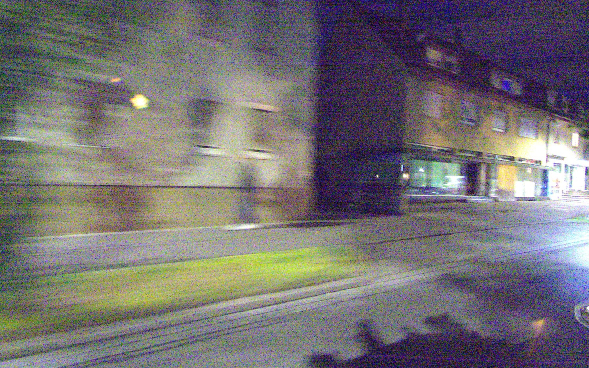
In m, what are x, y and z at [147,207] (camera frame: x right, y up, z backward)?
(-3.62, -0.49, -7.33)

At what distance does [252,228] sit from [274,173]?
2.01 meters

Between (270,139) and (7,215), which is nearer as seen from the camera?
(7,215)

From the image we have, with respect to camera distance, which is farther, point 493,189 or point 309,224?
point 493,189

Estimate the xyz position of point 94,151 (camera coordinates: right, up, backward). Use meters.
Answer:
(-4.55, 0.76, -6.79)

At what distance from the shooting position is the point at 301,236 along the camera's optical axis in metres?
7.11

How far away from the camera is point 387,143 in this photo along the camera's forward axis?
59.8 feet

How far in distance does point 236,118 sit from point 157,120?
2068mm

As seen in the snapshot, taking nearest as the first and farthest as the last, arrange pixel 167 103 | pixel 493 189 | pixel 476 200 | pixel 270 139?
pixel 167 103 < pixel 270 139 < pixel 476 200 < pixel 493 189

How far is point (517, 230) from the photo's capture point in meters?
9.01

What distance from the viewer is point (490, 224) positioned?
975 cm

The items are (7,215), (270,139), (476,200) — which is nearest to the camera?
(7,215)

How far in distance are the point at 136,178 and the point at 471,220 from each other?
10531 millimetres

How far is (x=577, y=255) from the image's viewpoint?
630 cm

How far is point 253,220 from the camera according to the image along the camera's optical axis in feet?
26.2

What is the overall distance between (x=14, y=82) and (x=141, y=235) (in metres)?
4.02

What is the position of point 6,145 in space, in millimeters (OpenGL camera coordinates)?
(-3040, 409, -3164)

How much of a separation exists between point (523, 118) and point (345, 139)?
1499 cm

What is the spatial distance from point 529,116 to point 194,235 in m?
28.3

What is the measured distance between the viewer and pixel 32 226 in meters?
3.21

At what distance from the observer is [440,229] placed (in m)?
8.57

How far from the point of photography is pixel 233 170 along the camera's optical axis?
8474mm

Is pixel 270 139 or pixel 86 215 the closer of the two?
pixel 86 215
